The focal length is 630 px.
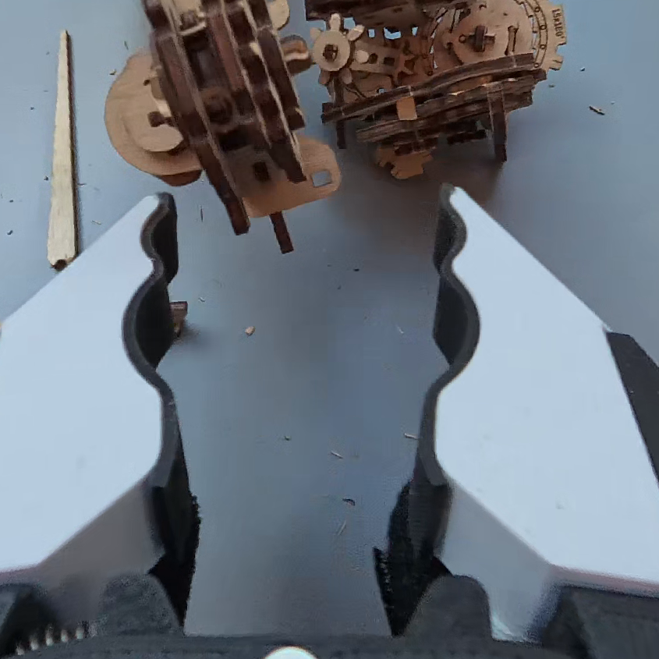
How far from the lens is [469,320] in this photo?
97 millimetres

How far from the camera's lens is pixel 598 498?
0.239ft

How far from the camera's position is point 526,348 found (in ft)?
0.297

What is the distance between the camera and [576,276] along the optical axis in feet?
0.625

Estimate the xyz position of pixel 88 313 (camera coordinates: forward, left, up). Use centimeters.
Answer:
(9.5, 3.7, 0.4)

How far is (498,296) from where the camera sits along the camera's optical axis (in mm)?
99

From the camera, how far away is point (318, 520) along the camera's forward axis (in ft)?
0.549

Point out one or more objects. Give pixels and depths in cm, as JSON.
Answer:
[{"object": "gear assembly", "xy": [226, 101], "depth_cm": 10.6}, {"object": "wooden stick", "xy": [64, 150], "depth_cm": 20.5}]

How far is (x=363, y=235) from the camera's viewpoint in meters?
0.196

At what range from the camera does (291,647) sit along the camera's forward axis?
0.057 m
